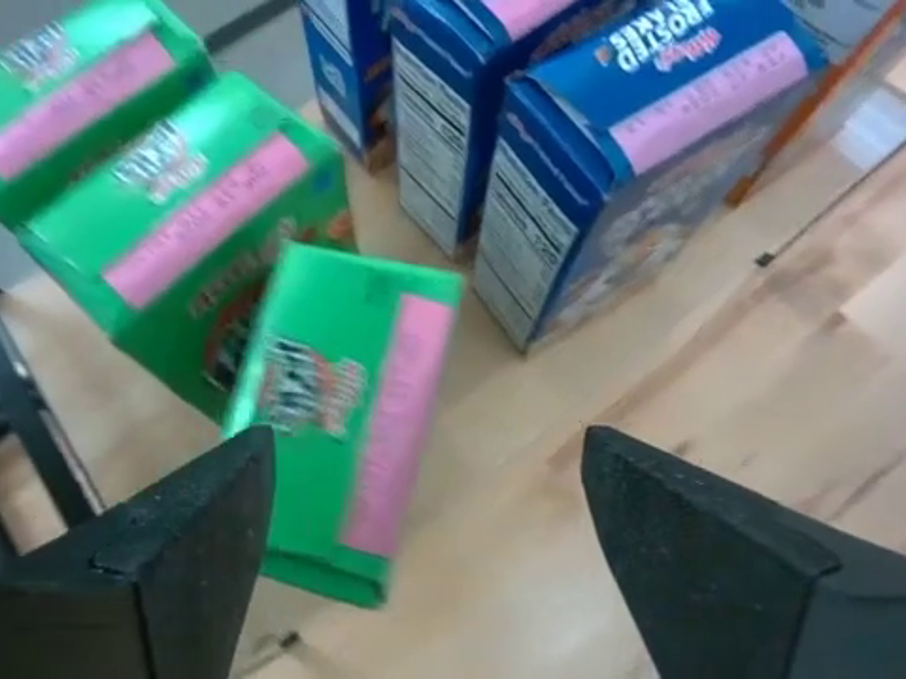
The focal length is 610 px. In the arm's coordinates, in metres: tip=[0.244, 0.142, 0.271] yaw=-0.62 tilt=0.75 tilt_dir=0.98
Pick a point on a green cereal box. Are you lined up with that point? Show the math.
Green cereal box: pixel (359, 312)
Where the gripper would land if lowered vertically: (428, 464)
Offset right in the picture ≈ -0.014 m
Offset up in the picture ≈ 0.032 m
Picture right, in the arm's axes = (cos(yaw), sin(yaw)) = (cos(-0.62), sin(-0.62)) = (0.814, -0.581)
Picture up, in the arm's axes = (-sin(yaw), cos(yaw)) = (0.581, 0.814)
Move = offset right × picture right + offset up × picture up = -0.014 × (0.814, -0.581) + 0.032 × (0.581, 0.814) = (0.007, 0.034) m
New position = tip + move = (0.244, 0.142) + (0.007, 0.034) = (0.251, 0.176) m
Distance to move = √(0.007² + 0.034²) = 0.035 m
Lined up (within 0.02 m)? 0.035 ≥ 0.02, so no
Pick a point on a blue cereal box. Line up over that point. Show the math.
Blue cereal box: pixel (640, 119)
Where the gripper would land if lowered vertically: (428, 464)
Offset right in the picture ≈ 0.052 m
Offset up in the picture ≈ 0.080 m
Picture right, in the arm's axes = (cos(yaw), sin(yaw)) = (cos(-0.62), sin(-0.62)) = (0.814, -0.581)
Picture up, in the arm's axes = (-sin(yaw), cos(yaw)) = (0.581, 0.814)
Move = offset right × picture right + offset up × picture up = 0.052 × (0.814, -0.581) + 0.080 × (0.581, 0.814) = (0.089, 0.035) m
New position = tip + move = (0.244, 0.142) + (0.089, 0.035) = (0.333, 0.177) m
Distance to move = √(0.089² + 0.035²) = 0.096 m
Lined up before moving (within 0.02 m)? 0.096 ≥ 0.02, so no
